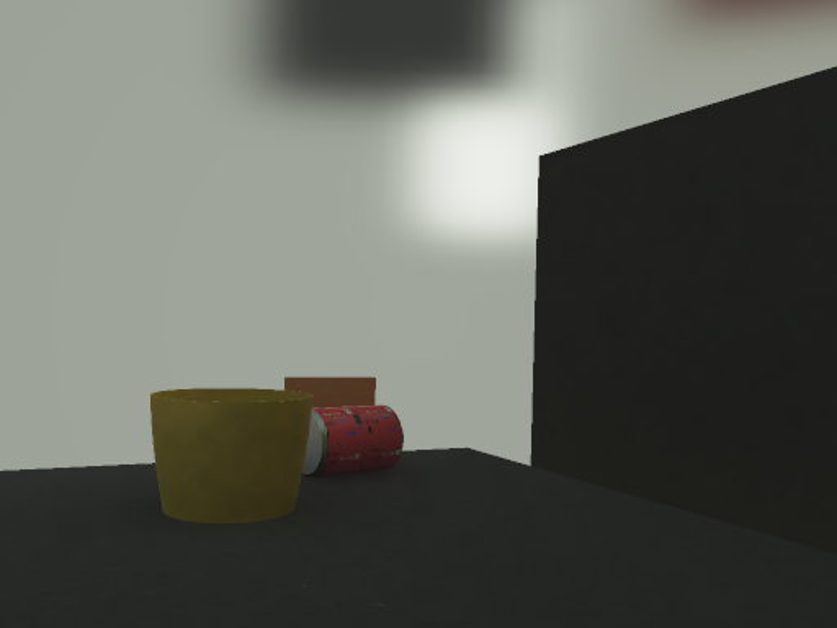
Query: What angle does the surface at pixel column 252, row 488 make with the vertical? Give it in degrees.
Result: 10
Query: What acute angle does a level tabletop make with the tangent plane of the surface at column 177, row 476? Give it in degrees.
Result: 81
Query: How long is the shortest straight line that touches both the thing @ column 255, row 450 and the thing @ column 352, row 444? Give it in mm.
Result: 76
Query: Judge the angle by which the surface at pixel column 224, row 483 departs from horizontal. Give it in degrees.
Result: 81
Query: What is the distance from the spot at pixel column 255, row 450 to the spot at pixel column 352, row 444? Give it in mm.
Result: 213
